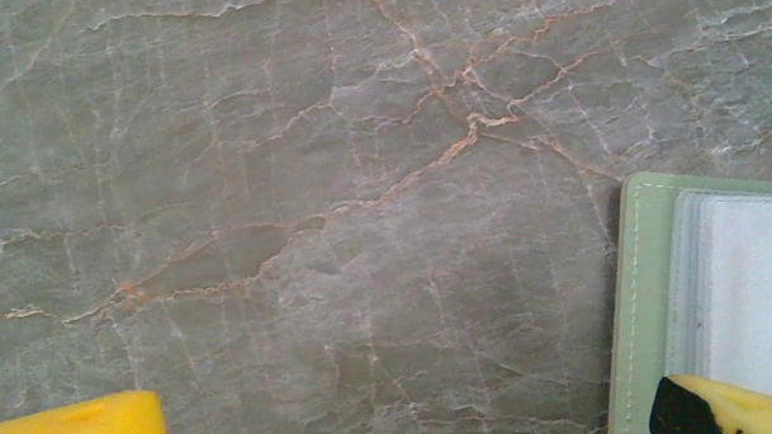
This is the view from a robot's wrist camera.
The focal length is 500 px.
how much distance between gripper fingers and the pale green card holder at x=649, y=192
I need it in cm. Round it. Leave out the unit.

9

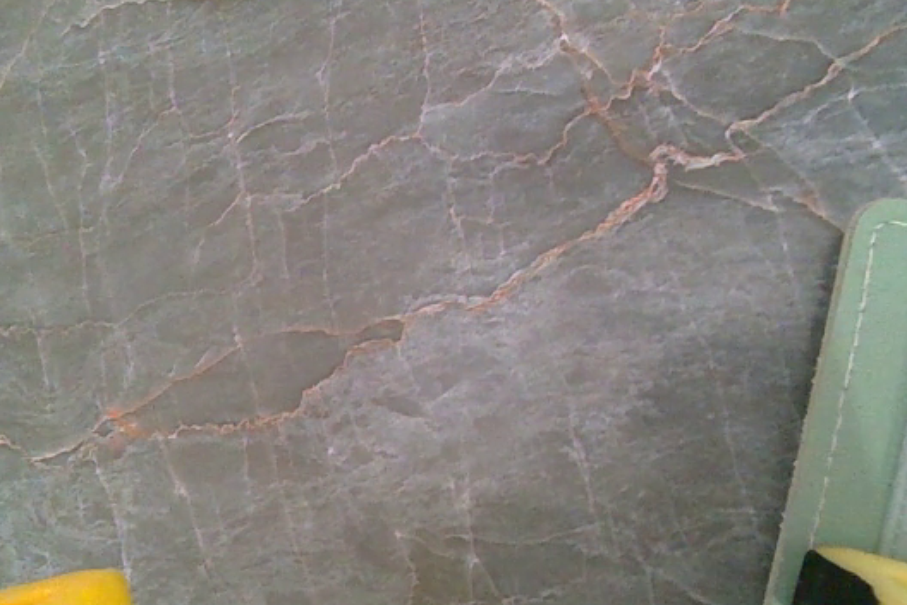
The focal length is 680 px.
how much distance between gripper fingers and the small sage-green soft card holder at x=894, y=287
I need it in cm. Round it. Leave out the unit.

8

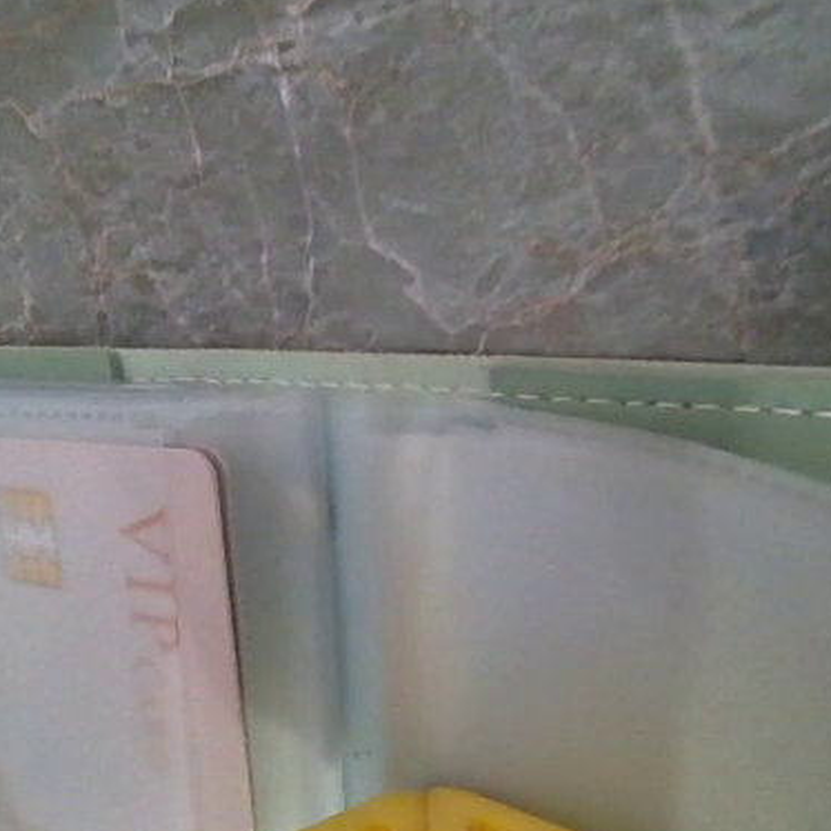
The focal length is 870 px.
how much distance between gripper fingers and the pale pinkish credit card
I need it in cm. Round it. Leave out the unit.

6

